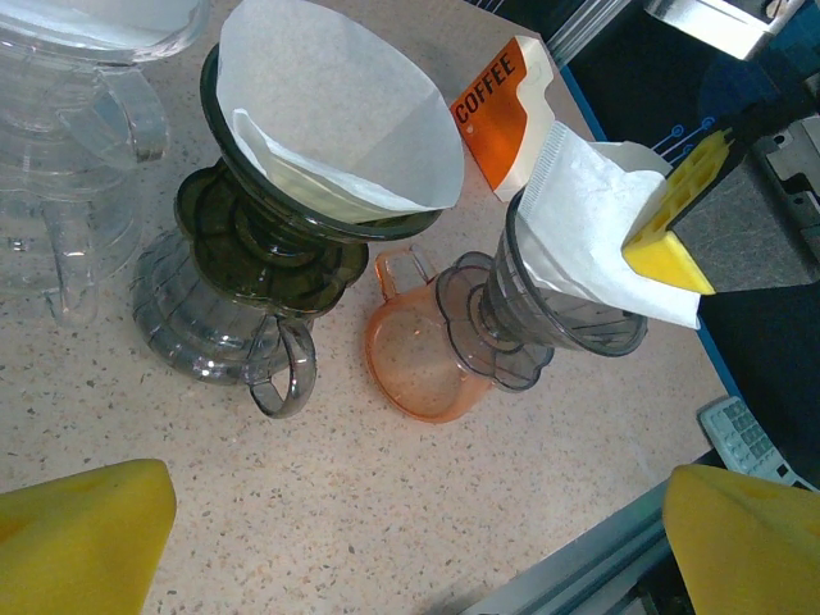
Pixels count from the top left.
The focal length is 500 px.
Looking from the gripper camera, is the dark dripper or the orange cup the one closer to the fingertips?
the dark dripper
Which side should the gripper move toward to increase its distance from the white coffee filter?
left
Along the camera's depth axis, is the white coffee filter closer or farther than the orange cup?
closer
